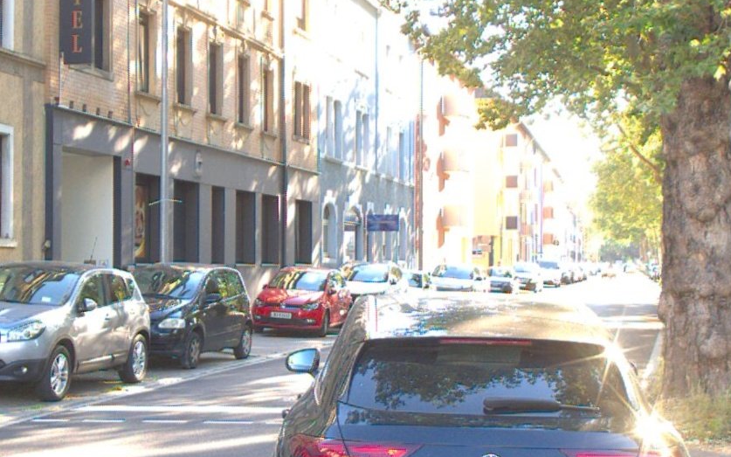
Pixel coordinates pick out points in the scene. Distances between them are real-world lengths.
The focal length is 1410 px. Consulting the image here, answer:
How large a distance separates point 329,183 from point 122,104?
19.6 meters

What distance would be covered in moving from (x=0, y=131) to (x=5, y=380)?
9702mm

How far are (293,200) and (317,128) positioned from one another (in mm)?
4044

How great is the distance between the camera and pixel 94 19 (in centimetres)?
2981

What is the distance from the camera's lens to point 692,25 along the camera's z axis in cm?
1504

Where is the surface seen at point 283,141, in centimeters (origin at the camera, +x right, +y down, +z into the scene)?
(-254, -257, 4363)

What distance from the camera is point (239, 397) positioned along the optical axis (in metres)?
17.2

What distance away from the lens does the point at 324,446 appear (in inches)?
210

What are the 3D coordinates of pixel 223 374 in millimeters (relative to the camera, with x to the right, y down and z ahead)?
(-2125, 2084, 20974)

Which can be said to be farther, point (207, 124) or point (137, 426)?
point (207, 124)

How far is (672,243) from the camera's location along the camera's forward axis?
620 inches

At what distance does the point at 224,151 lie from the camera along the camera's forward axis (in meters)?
37.5

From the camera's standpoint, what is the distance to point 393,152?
61.4m

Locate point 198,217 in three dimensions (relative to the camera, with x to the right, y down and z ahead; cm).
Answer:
(-426, -27, 3575)

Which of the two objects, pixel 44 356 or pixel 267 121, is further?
pixel 267 121

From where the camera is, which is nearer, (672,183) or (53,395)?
(672,183)

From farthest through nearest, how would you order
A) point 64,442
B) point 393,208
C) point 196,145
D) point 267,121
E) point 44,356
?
point 393,208, point 267,121, point 196,145, point 44,356, point 64,442

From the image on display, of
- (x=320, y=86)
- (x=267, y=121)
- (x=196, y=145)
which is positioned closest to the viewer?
(x=196, y=145)

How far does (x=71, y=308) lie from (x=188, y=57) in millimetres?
18784

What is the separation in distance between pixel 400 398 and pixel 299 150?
40118mm

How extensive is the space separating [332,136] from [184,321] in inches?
1143

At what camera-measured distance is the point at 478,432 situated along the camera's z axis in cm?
526

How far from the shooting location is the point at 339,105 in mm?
51547
